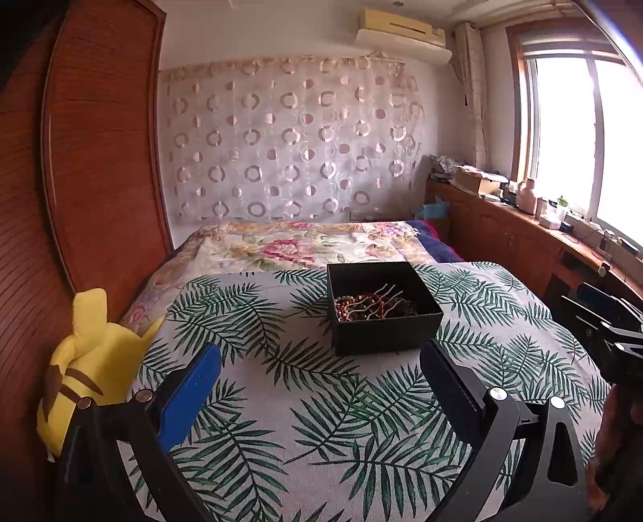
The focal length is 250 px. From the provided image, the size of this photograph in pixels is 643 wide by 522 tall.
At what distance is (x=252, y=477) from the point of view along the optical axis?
152mm

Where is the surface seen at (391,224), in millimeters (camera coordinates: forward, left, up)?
(1515, -451, 313)

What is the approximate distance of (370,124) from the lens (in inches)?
70.91

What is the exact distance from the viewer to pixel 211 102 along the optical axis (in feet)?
5.050

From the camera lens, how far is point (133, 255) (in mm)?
839

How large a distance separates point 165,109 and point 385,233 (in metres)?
2.099

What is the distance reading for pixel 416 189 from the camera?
6.939 ft

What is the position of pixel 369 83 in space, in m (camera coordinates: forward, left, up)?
(1.608, -0.408, 1.610)

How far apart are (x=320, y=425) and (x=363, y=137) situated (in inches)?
84.25

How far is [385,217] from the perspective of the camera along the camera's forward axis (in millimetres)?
2213

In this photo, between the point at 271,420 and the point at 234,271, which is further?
the point at 234,271

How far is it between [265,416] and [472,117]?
2.442m

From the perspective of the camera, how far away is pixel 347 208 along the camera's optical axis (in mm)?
2181

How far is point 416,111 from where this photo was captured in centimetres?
175.1

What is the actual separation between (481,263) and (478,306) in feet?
0.597

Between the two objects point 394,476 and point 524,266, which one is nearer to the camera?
point 394,476

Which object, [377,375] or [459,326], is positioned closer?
[377,375]

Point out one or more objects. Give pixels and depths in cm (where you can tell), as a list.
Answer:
- bed [281, 245]: 126.7 cm
- yellow plush toy [93, 361]
- jewelry [372, 307]: 31.7 cm
